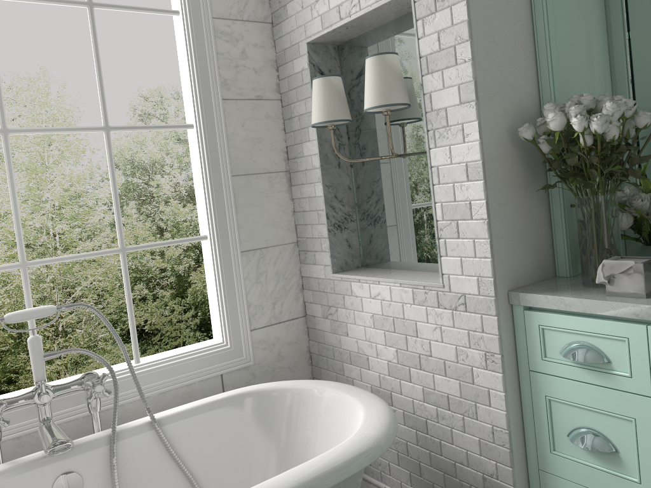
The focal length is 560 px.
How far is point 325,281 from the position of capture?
2.73 metres

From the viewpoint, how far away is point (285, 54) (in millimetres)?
2770

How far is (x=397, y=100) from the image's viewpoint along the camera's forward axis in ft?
6.90

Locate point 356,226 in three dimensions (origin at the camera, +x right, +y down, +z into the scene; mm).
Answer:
(151, 30, 2762)

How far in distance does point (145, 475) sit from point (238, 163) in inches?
54.8

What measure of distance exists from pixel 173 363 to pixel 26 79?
5653 mm

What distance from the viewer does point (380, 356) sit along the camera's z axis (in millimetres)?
2462

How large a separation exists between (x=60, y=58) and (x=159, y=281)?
10.1ft

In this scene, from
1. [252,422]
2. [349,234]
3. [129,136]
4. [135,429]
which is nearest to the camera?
[135,429]

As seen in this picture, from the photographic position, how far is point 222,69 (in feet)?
8.76

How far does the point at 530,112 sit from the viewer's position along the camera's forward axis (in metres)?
2.06

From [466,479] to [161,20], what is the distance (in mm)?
7288

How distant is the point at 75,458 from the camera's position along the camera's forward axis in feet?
6.54

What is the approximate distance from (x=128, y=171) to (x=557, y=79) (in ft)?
20.9

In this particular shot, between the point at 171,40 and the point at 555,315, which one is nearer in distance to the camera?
the point at 555,315

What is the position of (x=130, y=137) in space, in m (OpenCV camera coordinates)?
(-2.59, -1.09, 7.45)

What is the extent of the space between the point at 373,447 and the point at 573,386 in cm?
67

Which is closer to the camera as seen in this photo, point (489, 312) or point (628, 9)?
point (489, 312)

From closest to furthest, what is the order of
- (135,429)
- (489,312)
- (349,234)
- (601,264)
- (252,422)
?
(601,264), (489,312), (135,429), (252,422), (349,234)

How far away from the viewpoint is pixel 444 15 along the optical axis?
195cm

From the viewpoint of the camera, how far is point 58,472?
1.96m

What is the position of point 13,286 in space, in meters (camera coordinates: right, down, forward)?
(-3.67, 0.78, 6.63)
